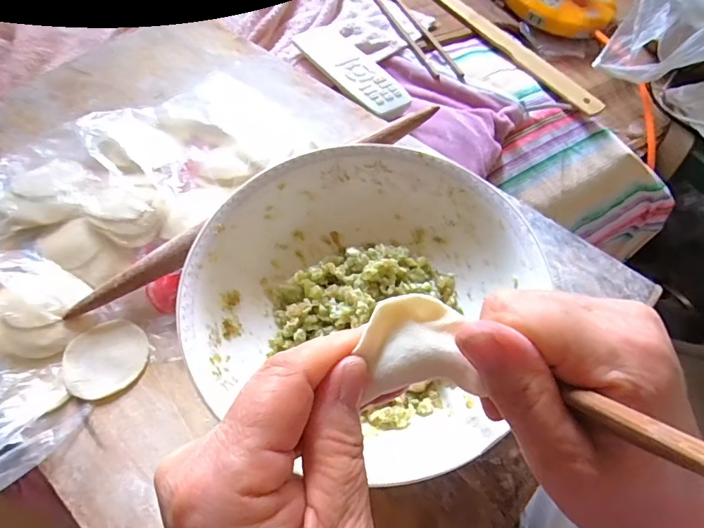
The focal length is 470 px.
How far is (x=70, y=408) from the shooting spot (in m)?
0.31

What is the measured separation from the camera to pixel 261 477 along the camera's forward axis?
0.433 ft

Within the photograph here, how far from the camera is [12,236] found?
0.37 m

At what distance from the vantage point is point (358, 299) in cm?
30.4

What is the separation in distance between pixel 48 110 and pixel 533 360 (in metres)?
0.51

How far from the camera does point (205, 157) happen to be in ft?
1.33

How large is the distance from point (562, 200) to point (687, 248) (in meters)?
0.60

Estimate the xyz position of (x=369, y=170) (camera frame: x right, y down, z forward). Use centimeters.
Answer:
(1.3, -7.0, 34.8)

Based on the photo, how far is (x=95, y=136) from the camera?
0.40 metres

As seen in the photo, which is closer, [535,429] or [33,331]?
[535,429]

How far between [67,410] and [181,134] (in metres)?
0.25

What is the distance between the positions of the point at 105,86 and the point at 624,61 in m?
0.64

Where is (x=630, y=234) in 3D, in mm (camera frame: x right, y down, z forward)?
(370, -39, 622)

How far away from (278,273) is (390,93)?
0.24 m

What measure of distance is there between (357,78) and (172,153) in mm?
207

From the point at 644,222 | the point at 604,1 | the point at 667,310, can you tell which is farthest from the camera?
the point at 667,310

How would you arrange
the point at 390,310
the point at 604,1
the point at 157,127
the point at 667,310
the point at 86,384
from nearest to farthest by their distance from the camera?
the point at 390,310
the point at 86,384
the point at 157,127
the point at 604,1
the point at 667,310

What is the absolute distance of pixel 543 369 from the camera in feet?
0.49

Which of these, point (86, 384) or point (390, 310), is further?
point (86, 384)

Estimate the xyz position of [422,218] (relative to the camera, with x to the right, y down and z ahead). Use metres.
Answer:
(0.053, -0.034, 0.354)

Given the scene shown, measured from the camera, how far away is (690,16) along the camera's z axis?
1.950 ft

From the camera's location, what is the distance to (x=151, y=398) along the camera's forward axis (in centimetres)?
31.7

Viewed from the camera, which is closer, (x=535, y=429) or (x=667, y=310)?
(x=535, y=429)
